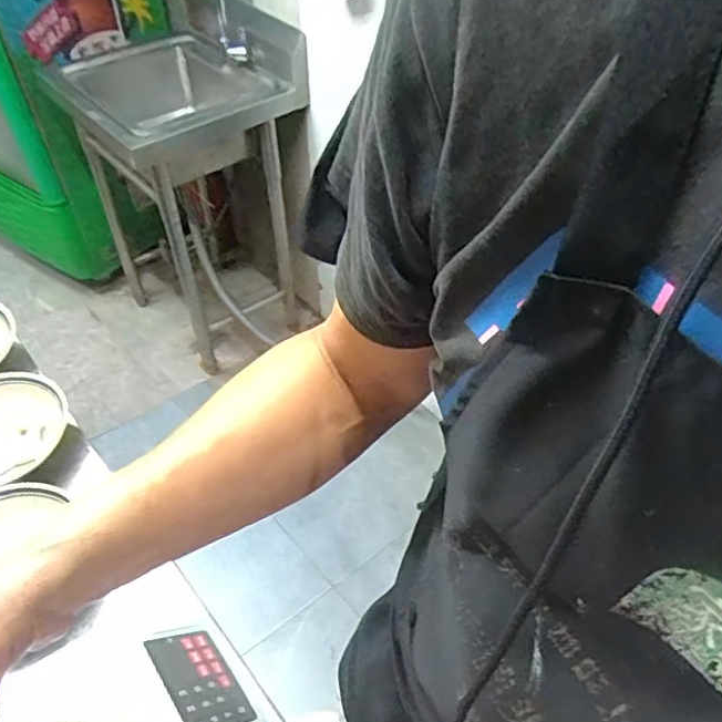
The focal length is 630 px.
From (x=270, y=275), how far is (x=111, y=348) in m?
0.638

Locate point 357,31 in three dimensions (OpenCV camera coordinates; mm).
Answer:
(-6, -698, 1451)

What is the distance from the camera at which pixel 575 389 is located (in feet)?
0.788

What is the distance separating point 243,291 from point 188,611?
67.34 inches

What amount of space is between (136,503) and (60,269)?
2058mm

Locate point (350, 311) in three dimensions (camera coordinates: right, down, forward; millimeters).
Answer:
(-6, -27, 367)

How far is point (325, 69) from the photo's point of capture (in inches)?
62.48

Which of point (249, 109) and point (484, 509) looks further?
point (249, 109)

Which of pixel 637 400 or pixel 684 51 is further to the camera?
pixel 637 400

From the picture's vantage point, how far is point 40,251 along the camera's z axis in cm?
217.5

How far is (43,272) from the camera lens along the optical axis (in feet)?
7.409

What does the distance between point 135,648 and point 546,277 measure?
0.582 m

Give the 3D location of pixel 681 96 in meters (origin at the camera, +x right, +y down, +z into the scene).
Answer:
(0.094, -0.076, 0.191)

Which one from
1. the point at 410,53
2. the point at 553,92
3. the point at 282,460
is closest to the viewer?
the point at 553,92

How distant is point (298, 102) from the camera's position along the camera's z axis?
169.1 cm

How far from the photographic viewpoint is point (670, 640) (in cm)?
24.1

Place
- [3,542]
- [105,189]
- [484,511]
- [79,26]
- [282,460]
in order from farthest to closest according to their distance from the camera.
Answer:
[105,189], [79,26], [3,542], [282,460], [484,511]

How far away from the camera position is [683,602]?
233 mm

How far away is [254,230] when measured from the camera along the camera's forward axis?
6.935 feet

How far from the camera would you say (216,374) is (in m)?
2.038

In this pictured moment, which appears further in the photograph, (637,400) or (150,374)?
(150,374)

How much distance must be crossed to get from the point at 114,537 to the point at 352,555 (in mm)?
1278

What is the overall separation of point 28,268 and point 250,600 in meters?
1.490
